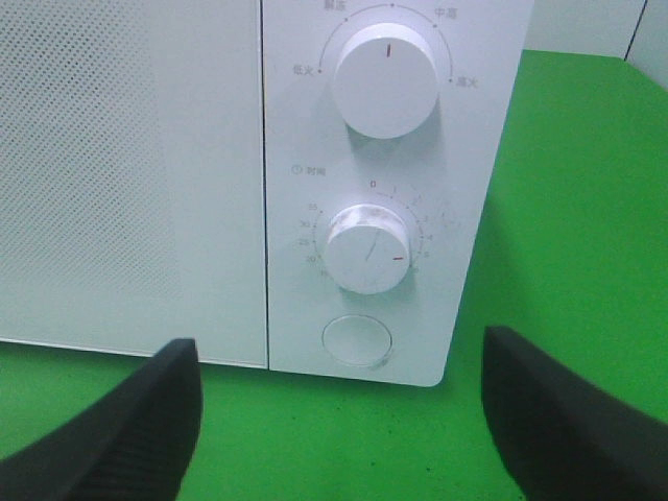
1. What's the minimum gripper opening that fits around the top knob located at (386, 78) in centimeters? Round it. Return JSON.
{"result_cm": 3}
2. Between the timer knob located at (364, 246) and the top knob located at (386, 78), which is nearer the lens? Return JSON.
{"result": "top knob"}
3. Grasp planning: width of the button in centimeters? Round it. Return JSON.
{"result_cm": 3}
